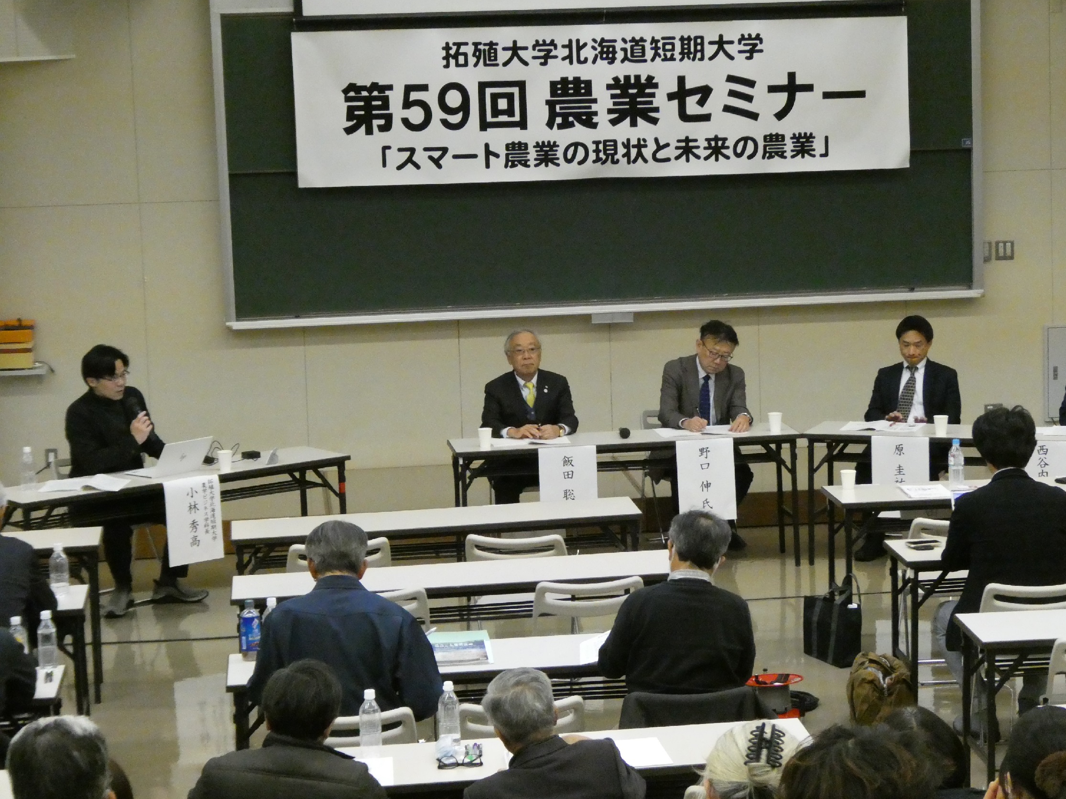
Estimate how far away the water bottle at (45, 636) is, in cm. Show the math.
Edges: (47, 609), (47, 669)
True span ≈ 21.0 cm
Span in the image = 669 − 609 = 60 px
Focal length ≈ 2690 px
Distance from the camera = focal length × true span ÷ span in the image = 2690 × 21.0 ÷ 60 = 941.5 cm
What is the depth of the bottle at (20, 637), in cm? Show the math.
Edges: (12, 616), (26, 653)
True span ≈ 13.9 cm
Span in the image = √((26 − 12)² + (653 − 616)²) = 40 px
Distance from the camera = focal length × true span ÷ span in the image = 2690 × 13.9 ÷ 40 = 934.8 cm
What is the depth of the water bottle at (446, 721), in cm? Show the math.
Edges: (446, 681), (448, 753)
True span ≈ 22.2 cm
Span in the image = √((448 − 446)² + (753 − 681)²) = 72 px
Distance from the camera = focal length × true span ÷ span in the image = 2690 × 22.2 ÷ 72 = 829.4 cm
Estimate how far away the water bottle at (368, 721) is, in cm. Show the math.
Edges: (369, 688), (370, 746)
True span ≈ 17.7 cm
Span in the image = √((370 − 369)² + (746 − 688)²) = 58 px
Distance from the camera = focal length × true span ÷ span in the image = 2690 × 17.7 ÷ 58 = 820.9 cm
